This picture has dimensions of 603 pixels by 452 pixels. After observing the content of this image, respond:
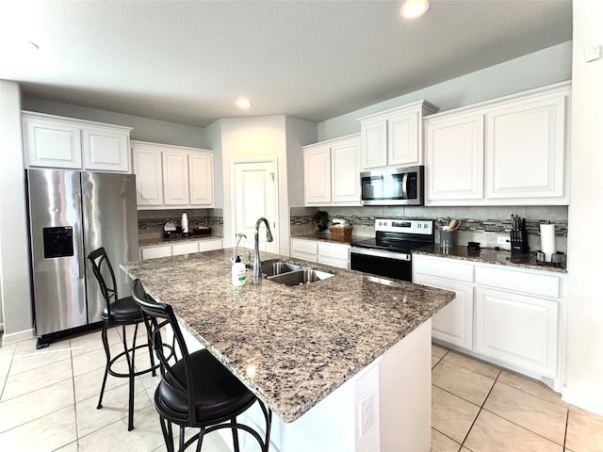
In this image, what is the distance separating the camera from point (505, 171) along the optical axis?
239 cm

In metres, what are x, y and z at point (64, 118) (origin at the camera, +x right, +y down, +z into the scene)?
(-2.52, -1.15, 3.04)

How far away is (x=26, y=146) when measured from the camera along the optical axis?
113 inches

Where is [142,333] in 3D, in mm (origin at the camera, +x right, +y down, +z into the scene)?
(-1733, 1177, 3123)

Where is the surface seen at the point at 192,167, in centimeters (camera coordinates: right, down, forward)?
(-162, -87, 425)

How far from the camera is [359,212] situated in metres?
4.09

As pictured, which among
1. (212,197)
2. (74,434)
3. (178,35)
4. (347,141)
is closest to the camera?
(74,434)

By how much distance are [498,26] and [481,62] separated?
596mm

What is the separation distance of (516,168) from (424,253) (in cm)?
101

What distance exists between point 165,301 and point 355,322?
97 centimetres

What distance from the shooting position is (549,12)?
198cm

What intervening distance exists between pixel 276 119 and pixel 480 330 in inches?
138

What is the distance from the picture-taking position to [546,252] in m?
2.16

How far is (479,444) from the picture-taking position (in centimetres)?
163

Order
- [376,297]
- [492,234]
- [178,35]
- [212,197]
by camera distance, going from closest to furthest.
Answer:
[376,297], [178,35], [492,234], [212,197]

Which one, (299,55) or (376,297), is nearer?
(376,297)

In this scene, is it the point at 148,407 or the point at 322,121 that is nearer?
the point at 148,407

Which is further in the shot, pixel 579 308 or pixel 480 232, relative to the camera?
pixel 480 232

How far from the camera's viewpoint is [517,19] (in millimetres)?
2033

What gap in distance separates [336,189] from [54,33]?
305cm

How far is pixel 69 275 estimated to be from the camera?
9.84 feet

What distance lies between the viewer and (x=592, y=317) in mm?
1810

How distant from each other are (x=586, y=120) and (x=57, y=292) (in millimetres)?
4665
